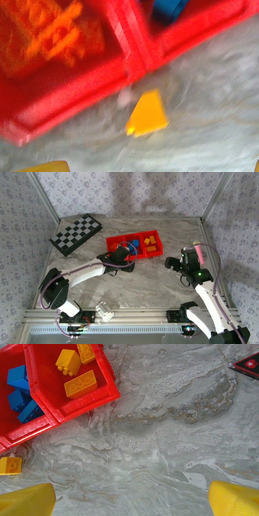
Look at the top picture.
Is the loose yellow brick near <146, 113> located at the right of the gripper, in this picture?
no
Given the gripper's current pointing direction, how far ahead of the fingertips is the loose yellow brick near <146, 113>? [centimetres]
Something like 7.1 cm.
